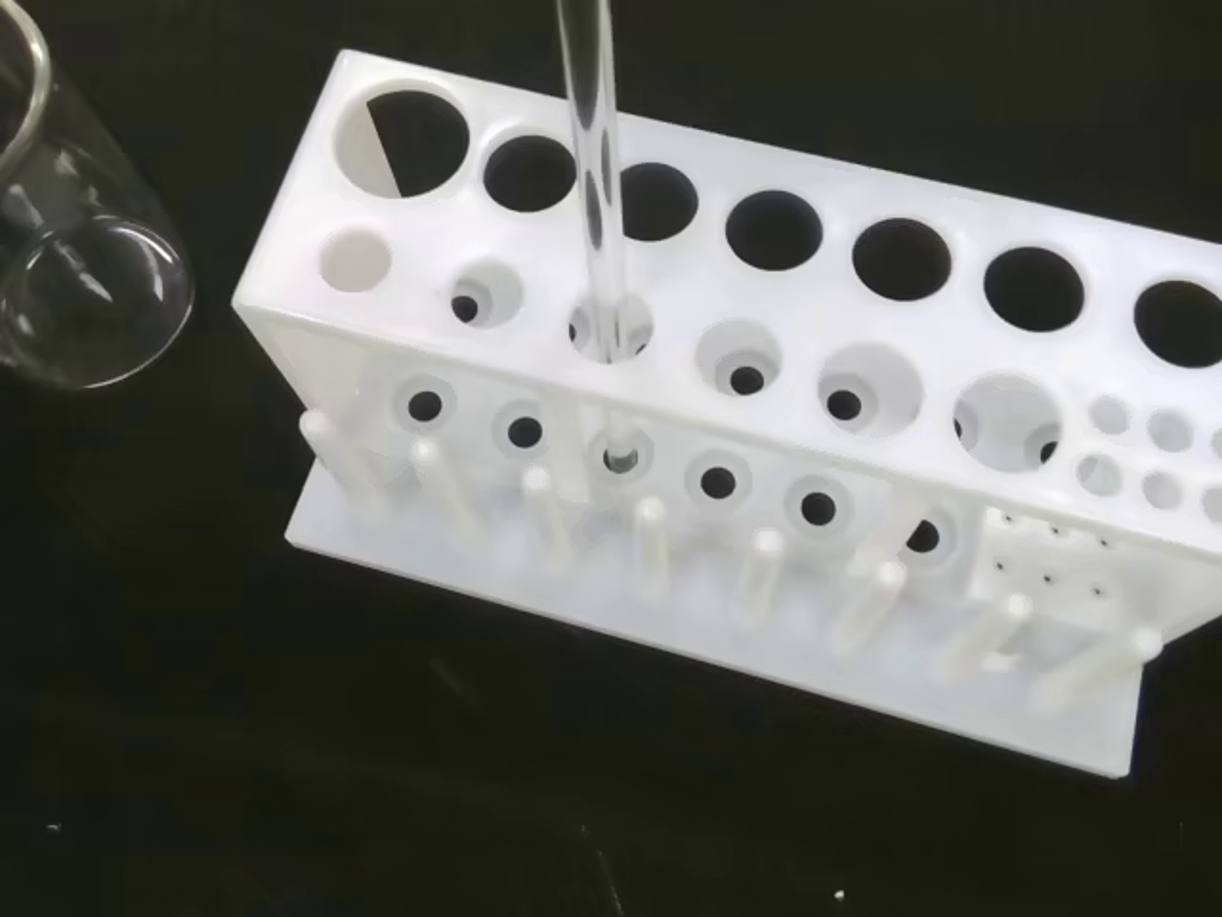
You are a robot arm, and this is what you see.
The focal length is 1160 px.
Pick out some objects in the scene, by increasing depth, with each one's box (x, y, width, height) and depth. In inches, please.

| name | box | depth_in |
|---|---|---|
| glass stirring rod | [556, 0, 82, 474] | 7.3 |
| white test tube rack | [235, 52, 987, 724] | 9.4 |
| clear glass beaker | [0, 0, 195, 390] | 12.3 |

